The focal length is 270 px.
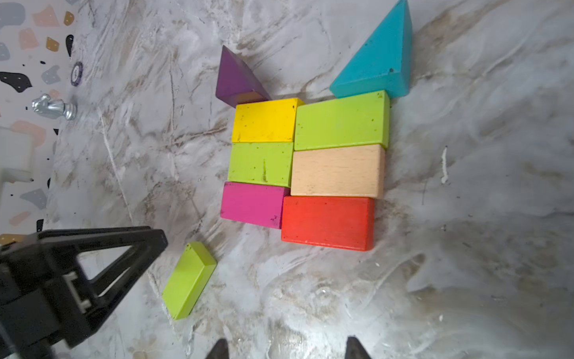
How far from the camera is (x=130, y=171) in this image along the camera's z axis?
33.1 centimetres

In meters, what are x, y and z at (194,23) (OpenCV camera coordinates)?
(-0.101, -0.156, 0.302)

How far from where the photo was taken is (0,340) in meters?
0.15

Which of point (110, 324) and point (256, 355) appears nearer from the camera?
point (256, 355)

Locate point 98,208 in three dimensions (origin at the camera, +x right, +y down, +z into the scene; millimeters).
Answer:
(-261, 39, 366)

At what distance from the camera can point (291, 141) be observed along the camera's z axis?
0.19 meters

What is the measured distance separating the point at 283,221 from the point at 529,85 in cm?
14.9

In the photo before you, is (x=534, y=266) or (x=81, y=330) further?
(x=81, y=330)

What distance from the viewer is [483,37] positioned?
150 mm

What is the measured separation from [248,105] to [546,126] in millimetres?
181

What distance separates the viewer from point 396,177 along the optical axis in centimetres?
16.2

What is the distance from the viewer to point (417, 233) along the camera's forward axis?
0.492 ft

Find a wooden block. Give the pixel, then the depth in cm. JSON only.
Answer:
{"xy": [337, 171], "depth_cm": 16.8}

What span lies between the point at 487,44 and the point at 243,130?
0.527 feet

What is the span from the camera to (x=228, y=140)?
0.807 ft

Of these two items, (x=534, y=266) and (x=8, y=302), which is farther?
(x=8, y=302)

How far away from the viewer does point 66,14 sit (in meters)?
0.55

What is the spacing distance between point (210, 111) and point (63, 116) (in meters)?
0.35
